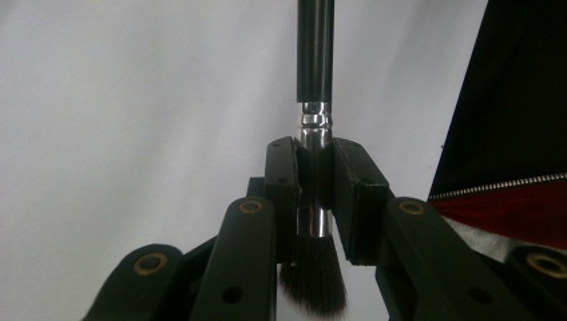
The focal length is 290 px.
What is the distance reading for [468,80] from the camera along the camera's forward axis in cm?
22.6

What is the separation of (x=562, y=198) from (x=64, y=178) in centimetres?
31.0

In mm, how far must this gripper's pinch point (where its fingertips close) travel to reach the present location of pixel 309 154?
25

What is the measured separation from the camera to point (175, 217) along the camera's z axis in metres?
0.163

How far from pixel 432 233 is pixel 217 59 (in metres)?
0.147

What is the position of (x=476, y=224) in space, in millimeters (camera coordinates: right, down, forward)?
(158, 52, 236)

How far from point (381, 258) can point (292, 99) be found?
0.125m

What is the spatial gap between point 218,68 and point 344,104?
83 mm

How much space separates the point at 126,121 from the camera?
0.508 feet

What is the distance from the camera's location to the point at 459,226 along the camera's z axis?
246mm

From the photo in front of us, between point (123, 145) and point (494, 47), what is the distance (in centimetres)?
27.7

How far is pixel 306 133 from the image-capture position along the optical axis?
85mm

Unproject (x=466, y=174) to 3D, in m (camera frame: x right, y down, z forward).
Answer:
(0.145, 0.011, 0.230)

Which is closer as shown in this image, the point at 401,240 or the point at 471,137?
the point at 401,240

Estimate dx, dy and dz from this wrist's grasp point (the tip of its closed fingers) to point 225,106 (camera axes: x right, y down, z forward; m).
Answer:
(-0.044, -0.034, 0.058)

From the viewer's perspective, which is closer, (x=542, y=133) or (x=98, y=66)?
(x=98, y=66)

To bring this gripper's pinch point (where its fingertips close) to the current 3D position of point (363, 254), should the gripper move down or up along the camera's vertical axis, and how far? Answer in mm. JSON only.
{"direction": "down", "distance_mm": 24}

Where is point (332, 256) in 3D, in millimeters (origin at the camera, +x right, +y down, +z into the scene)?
(15, 30, 91)

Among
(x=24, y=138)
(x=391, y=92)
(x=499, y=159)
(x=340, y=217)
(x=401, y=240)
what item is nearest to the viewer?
(x=401, y=240)

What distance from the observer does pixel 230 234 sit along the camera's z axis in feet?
0.207

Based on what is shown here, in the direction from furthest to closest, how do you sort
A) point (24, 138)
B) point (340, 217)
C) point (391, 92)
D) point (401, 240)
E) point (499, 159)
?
point (499, 159) > point (391, 92) > point (24, 138) > point (340, 217) > point (401, 240)

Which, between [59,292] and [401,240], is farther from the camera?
[59,292]

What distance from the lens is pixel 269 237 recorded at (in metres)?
0.062

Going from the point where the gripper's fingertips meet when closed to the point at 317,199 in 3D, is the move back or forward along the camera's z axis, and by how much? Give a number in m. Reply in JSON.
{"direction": "back", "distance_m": 0.023}

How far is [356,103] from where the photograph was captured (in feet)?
0.638

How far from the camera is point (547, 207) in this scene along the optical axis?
0.204 m

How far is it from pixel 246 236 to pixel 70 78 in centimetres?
14.4
